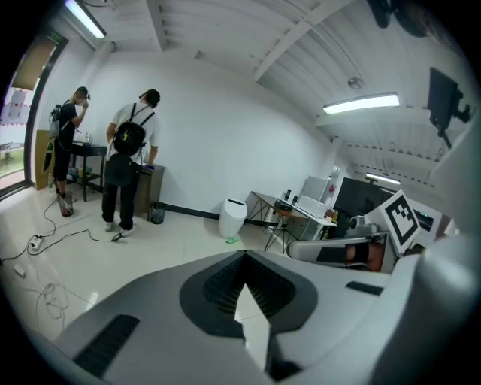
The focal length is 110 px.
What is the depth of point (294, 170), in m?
2.402
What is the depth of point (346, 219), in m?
1.523
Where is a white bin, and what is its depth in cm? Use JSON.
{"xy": [233, 219], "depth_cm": 154.6}
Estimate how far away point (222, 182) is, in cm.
197.8
